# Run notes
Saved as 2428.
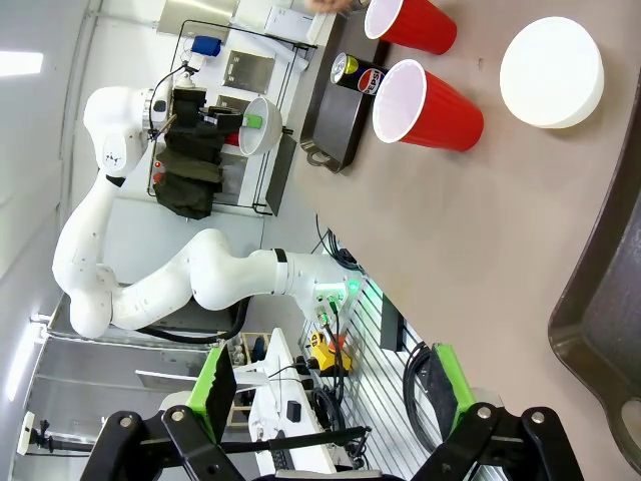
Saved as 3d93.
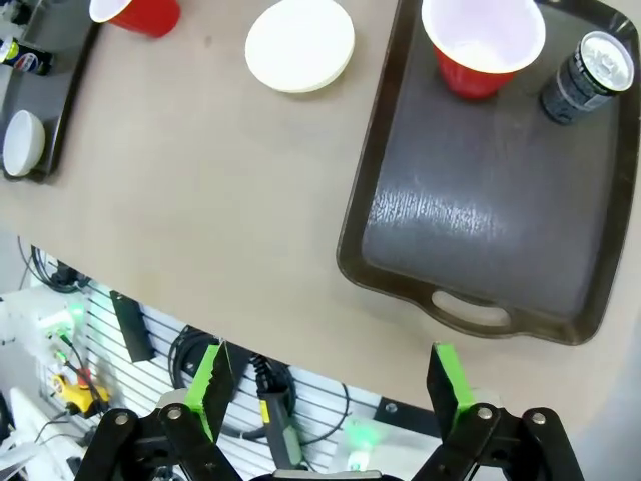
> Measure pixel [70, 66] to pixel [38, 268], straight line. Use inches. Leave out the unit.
18.1
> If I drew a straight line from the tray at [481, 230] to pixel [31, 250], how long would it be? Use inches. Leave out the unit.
35.5
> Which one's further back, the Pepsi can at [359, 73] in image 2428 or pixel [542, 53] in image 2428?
Pepsi can at [359, 73] in image 2428
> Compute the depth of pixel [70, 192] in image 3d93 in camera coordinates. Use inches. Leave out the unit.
18.8
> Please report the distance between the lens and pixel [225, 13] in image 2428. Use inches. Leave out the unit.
123.1
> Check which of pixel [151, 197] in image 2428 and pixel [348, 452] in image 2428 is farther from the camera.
pixel [151, 197] in image 2428
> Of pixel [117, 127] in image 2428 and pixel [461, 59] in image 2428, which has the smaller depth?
pixel [461, 59] in image 2428
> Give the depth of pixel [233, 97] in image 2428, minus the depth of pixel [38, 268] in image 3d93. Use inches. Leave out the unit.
114.4
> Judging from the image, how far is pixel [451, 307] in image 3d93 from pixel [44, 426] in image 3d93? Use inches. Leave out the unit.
39.8
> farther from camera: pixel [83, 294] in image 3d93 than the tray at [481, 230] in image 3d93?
yes
